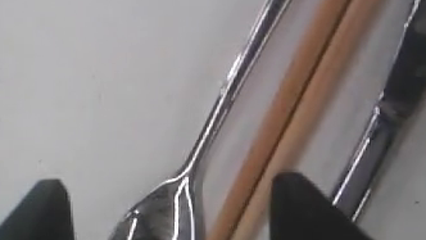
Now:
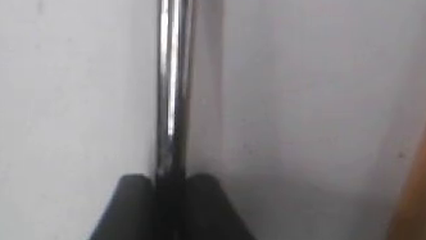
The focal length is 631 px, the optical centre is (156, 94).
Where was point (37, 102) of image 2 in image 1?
[127, 10]
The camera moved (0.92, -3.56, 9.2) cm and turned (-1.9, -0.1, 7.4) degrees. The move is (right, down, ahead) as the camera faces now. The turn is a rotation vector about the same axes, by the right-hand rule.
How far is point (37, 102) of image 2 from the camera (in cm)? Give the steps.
Match in image 1: (127, 10)
Lens distortion: small
Corrected for the turn = (127, 10) rotated by (1.9, 0.1, -7.4) degrees = (116, -7)
Shift in y = -7 - 102 = -109 px
Pixels from centre = -7 - 94 = -101 px
Depth = (focal length · move down - pixels from centre · move ahead) / shift = (631 · (-3.56) - (-101) · 9.2) / (-109) = (-2246.36 - (-929.2)) / (-109) = -1317.16 / (-109) = 12.1 cm
